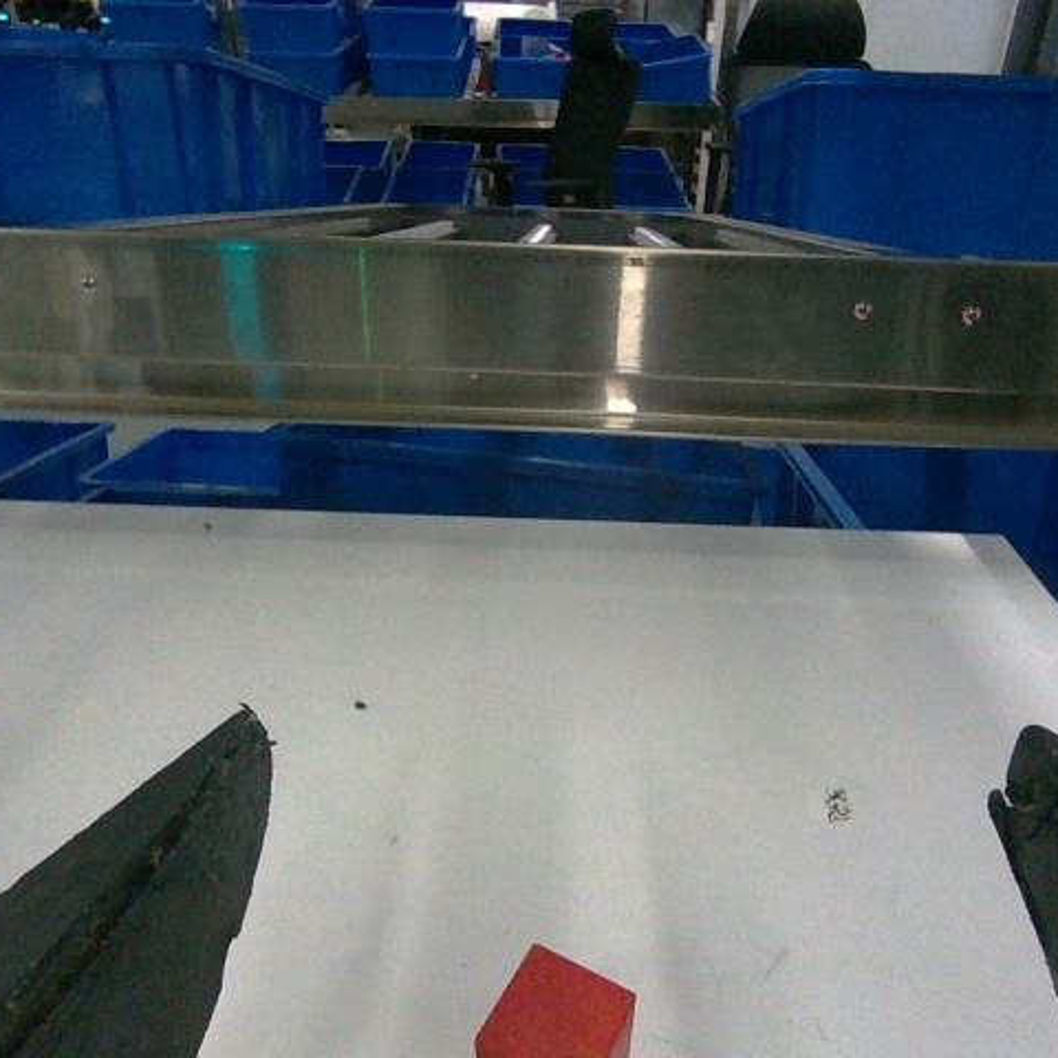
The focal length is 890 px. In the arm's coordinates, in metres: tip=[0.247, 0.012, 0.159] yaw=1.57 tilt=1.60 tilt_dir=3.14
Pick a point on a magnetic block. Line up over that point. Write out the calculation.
Magnetic block: at (560, 1012)
Where the gripper would land: below the image
Gap right in the image ~ -0.006 m
Gap up in the image ~ 0.079 m
Image right, in the arm's axes = (cos(yaw), sin(yaw)) = (cos(1.57), sin(1.57)) = (0.001, 1.000)
Image up, in the arm's axes = (-sin(yaw), cos(yaw)) = (-1.000, 0.001)
Move = gap right * image right + gap up * image up = -0.006 * (0.001, 1.000) + 0.079 * (-1.000, 0.001) = (-0.079, -0.006) m
Target = tip + move = (0.247, 0.012) + (-0.079, -0.006) = (0.168, 0.006) m
Length of the move = sqrt((-0.079)**2 + (-0.006)**2) = 0.079 m
Lined up before the move (within 0.02 m)? 0.079 >= 0.02, so no
